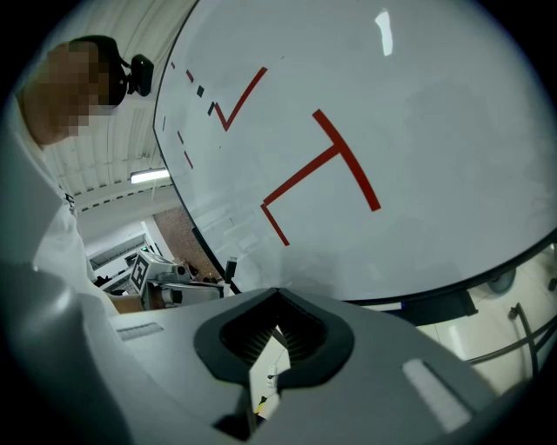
In the actual world, the spot at pixel (286, 130) is how far from the spot at pixel (367, 193)?
(A) 4.6 in (B) 7.3 in (C) 11.5 in
A
In the actual world, the spot at pixel (397, 178) is how far from the spot at pixel (372, 244)?
(A) 3.1 in (B) 6.5 in
A
In the actual world, the spot at pixel (222, 227) is how far from the spot at pixel (393, 183)?
(A) 22.5 in (B) 13.7 in (C) 37.1 in (D) 61.1 in
B
Of the spot at pixel (393, 183) and the spot at pixel (222, 227), which sits deeper in the scene?
(A) the spot at pixel (393, 183) (B) the spot at pixel (222, 227)
B
When you look at this photo, can you tell me which of the two, the spot at pixel (397, 178) or the spot at pixel (389, 265), is positioned farther away from the camera that took it?
(A) the spot at pixel (397, 178) (B) the spot at pixel (389, 265)
B
How far does the camera sit from the spot at pixel (372, 244)?
(A) 2.9 in (B) 5.4 in
B
From the camera, how far is the spot at pixel (367, 193)?
(A) 9.4 in (B) 4.8 in (C) 2.4 in
B
Estimate the camera's range to the spot at pixel (286, 130).
(A) 5.5 in (B) 3.6 in
A
